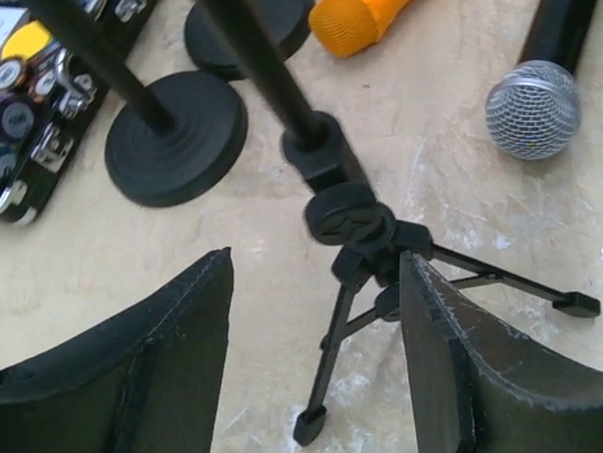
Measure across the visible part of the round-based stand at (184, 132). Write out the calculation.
Physical size: about 10.6 cm
Edges: (120, 190), (233, 89)
Apparent size = sqrt((233 - 120)^2 + (190 - 89)^2) = 152 px
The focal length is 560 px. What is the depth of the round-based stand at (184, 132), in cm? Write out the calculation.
Depth = focal length * physical size / apparent size = 560 * 10.6 / 152 = 39.1 cm
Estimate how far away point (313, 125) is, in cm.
15.2
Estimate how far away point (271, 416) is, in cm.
29.5
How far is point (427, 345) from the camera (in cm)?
10.3
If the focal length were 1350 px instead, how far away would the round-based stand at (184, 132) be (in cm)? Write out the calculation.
Depth = focal length * physical size / apparent size = 1350 * 10.6 / 152 = 94.1 cm
